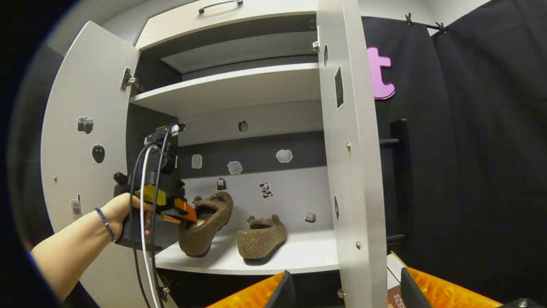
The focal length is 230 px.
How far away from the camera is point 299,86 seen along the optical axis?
60.6 cm

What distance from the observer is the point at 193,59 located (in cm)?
69.1

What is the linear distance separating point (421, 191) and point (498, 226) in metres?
0.396

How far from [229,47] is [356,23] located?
0.582 m

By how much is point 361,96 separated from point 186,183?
75.4 centimetres

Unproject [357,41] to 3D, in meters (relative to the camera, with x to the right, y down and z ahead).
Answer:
(0.062, -0.109, 0.159)

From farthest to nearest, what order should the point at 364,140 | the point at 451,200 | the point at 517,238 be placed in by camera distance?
the point at 451,200
the point at 517,238
the point at 364,140

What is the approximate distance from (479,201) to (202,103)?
1.151 meters

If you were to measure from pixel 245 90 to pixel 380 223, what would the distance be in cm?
55.3

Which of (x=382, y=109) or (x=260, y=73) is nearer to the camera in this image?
(x=260, y=73)

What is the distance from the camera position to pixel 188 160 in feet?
2.579

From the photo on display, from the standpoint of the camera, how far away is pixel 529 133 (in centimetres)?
40.2

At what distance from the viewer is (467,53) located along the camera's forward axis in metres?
0.678

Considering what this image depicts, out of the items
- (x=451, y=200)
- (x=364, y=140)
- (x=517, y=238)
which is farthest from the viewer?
(x=451, y=200)

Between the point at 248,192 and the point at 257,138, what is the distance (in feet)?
0.672

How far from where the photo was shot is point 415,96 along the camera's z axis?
805 mm

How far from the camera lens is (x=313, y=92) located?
65.5 cm

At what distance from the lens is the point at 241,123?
30.19 inches

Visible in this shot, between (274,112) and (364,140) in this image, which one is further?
(274,112)

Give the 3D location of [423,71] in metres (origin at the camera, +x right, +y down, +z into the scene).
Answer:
(0.662, -0.462, 0.817)

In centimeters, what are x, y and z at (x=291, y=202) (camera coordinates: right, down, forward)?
(5.4, 17.9, 72.1)

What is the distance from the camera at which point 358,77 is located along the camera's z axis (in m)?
0.157

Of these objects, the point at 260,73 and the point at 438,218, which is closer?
the point at 260,73
